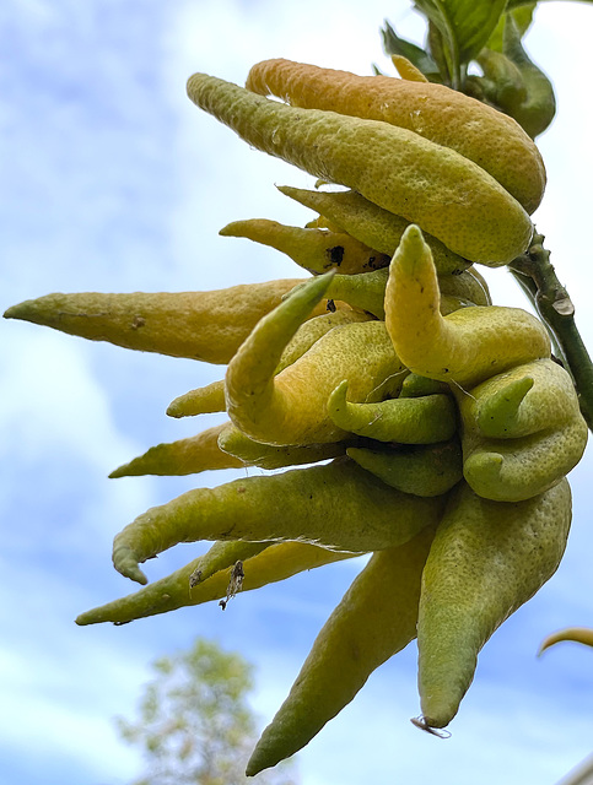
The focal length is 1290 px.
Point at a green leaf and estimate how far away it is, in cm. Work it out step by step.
Position in the image: (408, 50)
Opposite edges: (381, 31), (437, 72)
Size in the image = sqrt((437 - 381)^2 + (72 - 31)^2) = 69 px
True size ≈ 2.2 cm
Depth = focal length * true size / size in the image = 1290 * 2.2 / 69 = 41.1 cm
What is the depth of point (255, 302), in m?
0.312
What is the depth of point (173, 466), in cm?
31.5
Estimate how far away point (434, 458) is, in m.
0.294
